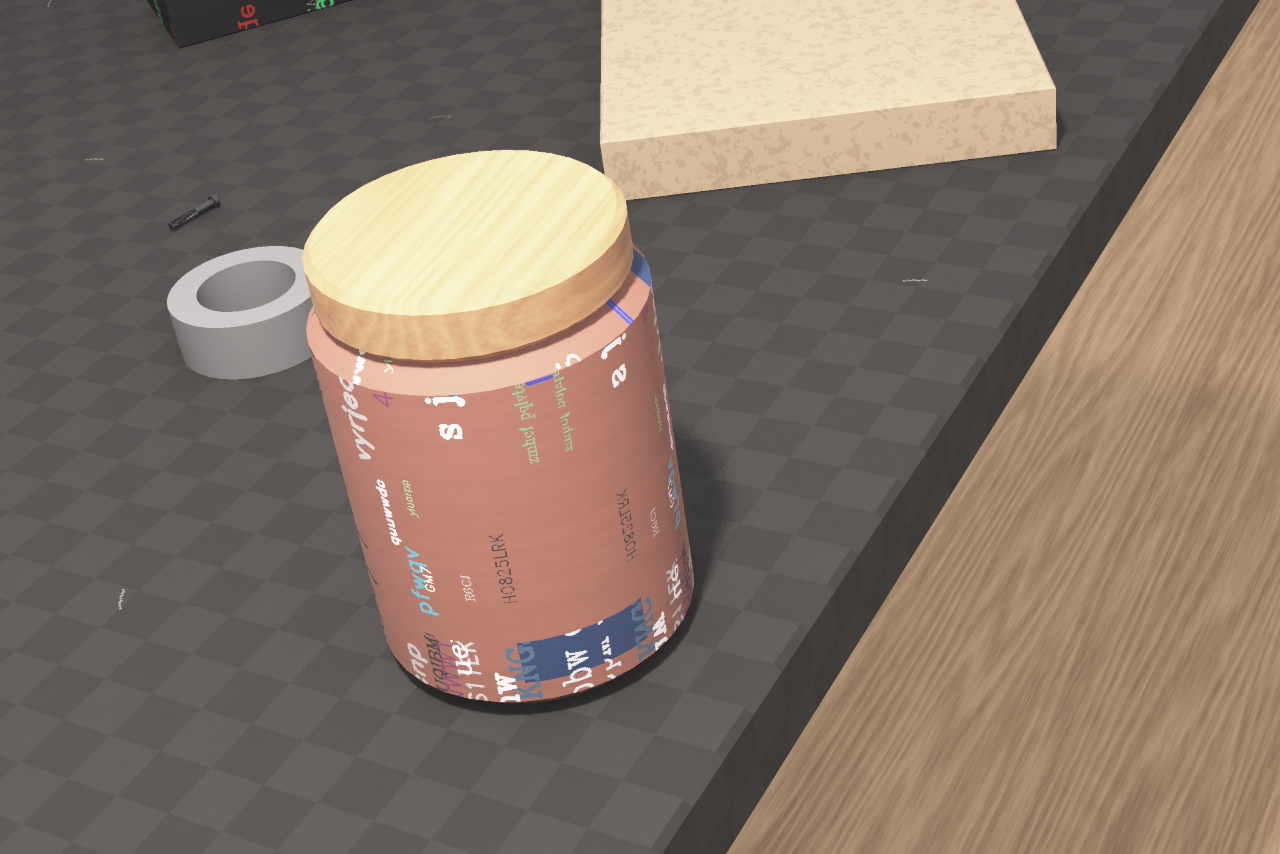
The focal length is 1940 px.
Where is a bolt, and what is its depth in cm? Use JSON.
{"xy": [195, 212], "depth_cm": 70.2}
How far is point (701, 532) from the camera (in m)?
0.512
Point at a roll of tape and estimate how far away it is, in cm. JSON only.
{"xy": [245, 332], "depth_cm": 59.7}
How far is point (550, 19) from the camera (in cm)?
81.8
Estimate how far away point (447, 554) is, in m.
0.434
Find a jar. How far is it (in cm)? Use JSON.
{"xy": [502, 422], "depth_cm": 41.3}
